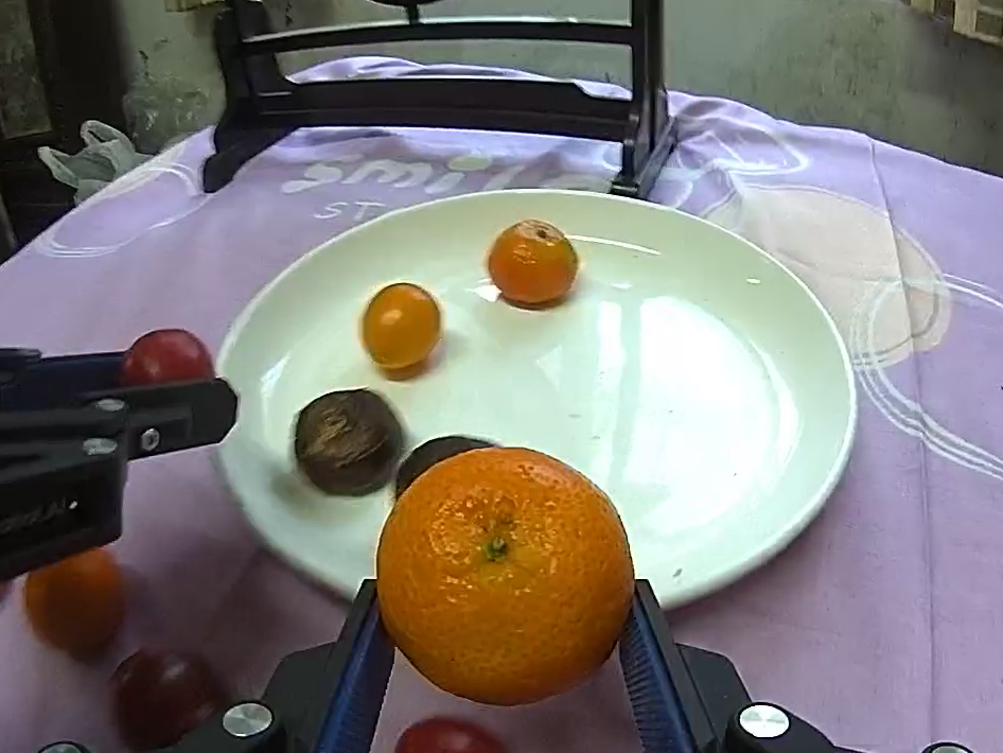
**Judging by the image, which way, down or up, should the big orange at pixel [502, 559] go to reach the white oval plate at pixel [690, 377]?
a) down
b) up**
b)

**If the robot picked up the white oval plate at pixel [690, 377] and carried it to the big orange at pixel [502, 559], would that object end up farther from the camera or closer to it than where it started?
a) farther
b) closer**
b)

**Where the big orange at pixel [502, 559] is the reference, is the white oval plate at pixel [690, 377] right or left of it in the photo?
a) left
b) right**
b)

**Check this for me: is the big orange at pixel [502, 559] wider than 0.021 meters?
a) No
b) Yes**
b)

